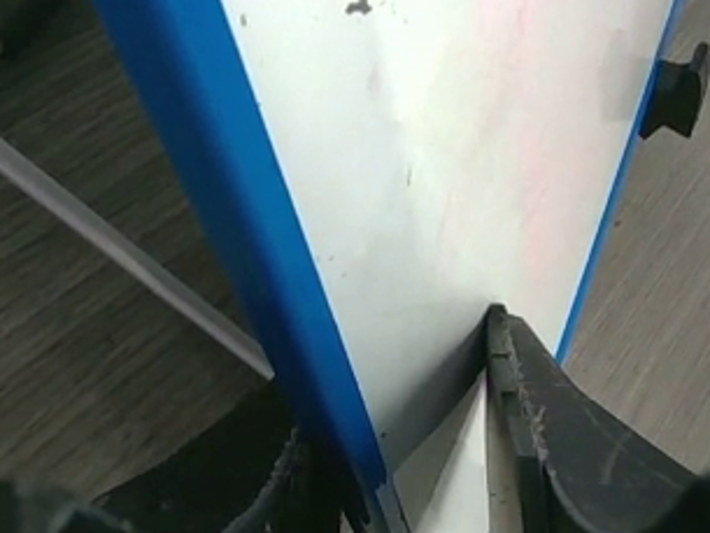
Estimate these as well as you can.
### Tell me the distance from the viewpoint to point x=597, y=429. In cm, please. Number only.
9.7

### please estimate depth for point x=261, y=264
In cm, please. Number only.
8.4

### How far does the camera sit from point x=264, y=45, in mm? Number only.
76

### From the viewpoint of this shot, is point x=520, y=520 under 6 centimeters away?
No.

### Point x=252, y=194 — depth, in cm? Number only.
7.9

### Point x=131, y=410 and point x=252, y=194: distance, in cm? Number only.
11.3

